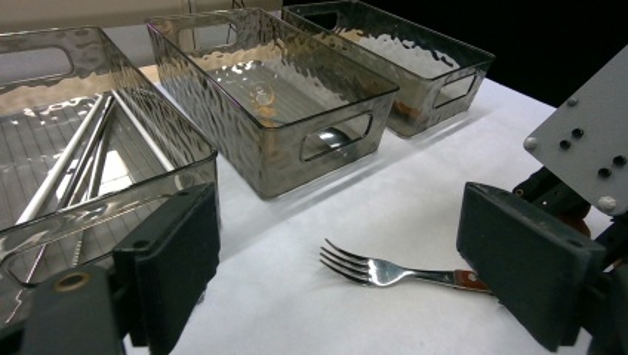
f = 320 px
From the camera, how far is the point at 165,160, in cm?
About 29.2 centimeters
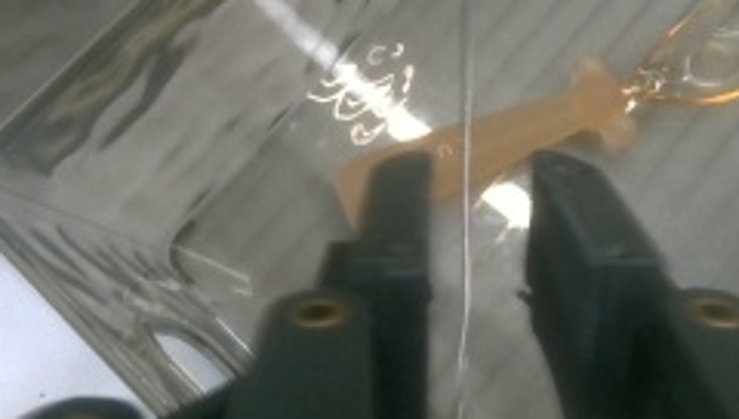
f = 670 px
From the camera, how far is the point at 66,254, in cm?
About 12.4 centimeters
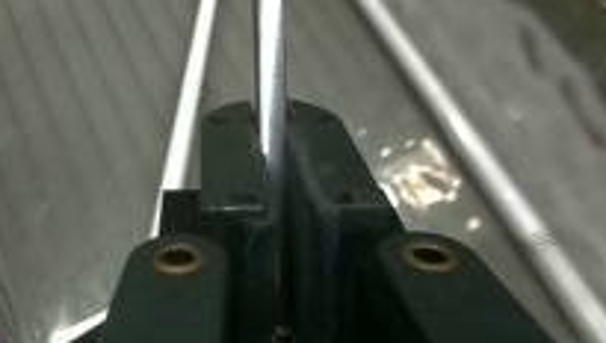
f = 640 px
From the camera, how far is the point at 332,323, in cm?
About 8.1 centimeters
